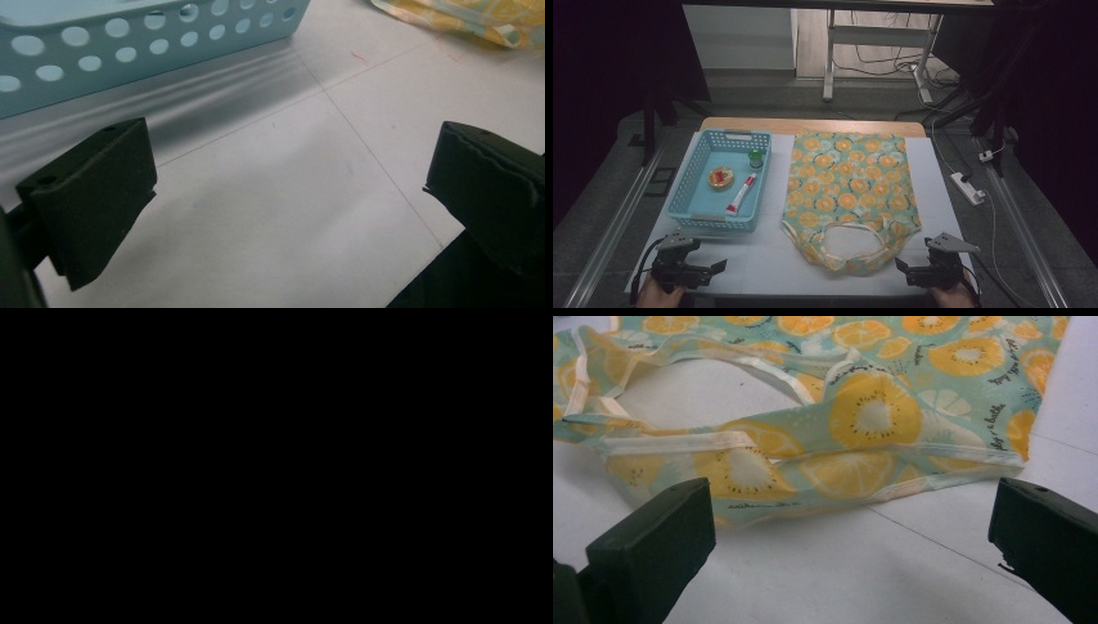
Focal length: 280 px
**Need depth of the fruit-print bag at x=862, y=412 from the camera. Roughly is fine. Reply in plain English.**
Roughly 128 millimetres from the viewpoint.

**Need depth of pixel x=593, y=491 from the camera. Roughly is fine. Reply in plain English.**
Roughly 170 millimetres from the viewpoint.

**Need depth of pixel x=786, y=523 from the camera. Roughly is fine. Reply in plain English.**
Roughly 148 millimetres from the viewpoint.

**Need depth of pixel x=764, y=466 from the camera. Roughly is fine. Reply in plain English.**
Roughly 115 millimetres from the viewpoint.

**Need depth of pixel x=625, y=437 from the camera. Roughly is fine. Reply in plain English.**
Roughly 125 millimetres from the viewpoint.

